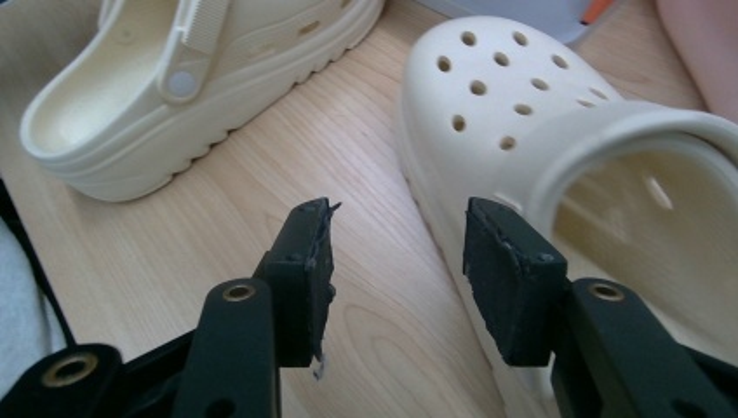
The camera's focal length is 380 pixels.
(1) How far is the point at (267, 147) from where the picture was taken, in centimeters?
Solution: ~25.5cm
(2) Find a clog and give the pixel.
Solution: (523, 105)
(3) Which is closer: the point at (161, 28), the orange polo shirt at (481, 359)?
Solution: I'd need a view that shows the orange polo shirt, and this one doesn't.
